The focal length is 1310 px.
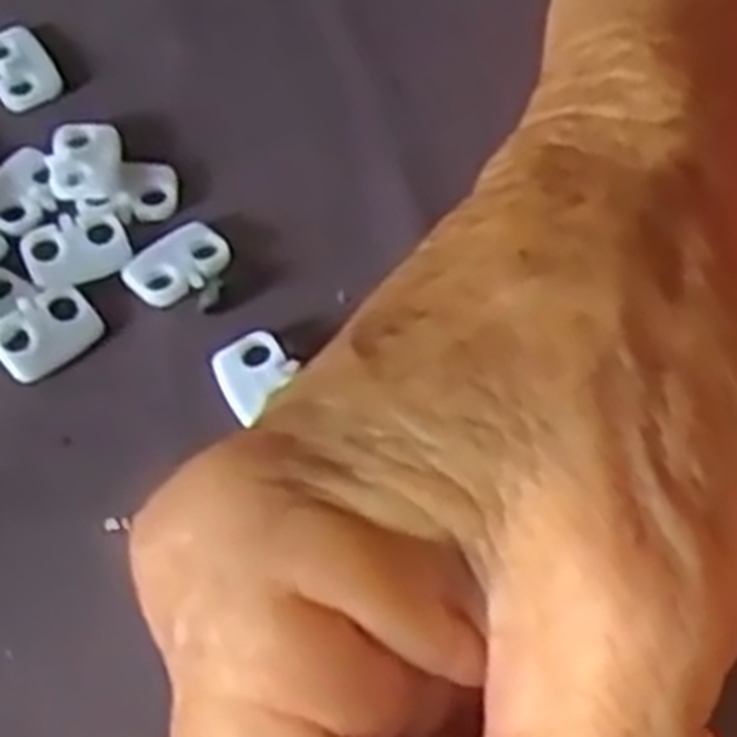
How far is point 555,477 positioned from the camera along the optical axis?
133 mm

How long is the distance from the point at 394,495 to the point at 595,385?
0.078 feet

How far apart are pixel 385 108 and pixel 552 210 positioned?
4.89 inches

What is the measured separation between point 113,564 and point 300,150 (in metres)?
0.094

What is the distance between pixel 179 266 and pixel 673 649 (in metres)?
0.136

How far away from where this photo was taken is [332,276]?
242 mm

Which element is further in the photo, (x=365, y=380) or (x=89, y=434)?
(x=89, y=434)

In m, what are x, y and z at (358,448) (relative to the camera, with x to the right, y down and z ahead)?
(-0.001, 0.008, 0.136)

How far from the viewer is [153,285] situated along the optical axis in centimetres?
23.8

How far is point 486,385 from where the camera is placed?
5.40 inches

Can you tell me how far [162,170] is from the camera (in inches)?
9.88

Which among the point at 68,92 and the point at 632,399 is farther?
the point at 68,92

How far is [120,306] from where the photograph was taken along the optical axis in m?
0.237

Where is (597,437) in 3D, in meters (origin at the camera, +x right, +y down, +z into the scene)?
(0.023, 0.007, 0.134)

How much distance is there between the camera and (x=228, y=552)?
131mm

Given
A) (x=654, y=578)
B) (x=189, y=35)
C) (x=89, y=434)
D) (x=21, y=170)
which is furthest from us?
(x=189, y=35)

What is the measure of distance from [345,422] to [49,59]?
15.2 centimetres

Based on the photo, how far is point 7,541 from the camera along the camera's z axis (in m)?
0.211

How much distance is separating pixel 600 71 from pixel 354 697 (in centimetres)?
8.6

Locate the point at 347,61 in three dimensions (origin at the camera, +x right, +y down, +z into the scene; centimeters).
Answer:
(-0.4, -6.1, 27.3)

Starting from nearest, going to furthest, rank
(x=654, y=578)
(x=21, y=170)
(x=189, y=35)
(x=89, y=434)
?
(x=654, y=578) → (x=89, y=434) → (x=21, y=170) → (x=189, y=35)

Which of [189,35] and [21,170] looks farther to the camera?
[189,35]

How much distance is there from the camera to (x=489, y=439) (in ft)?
0.443
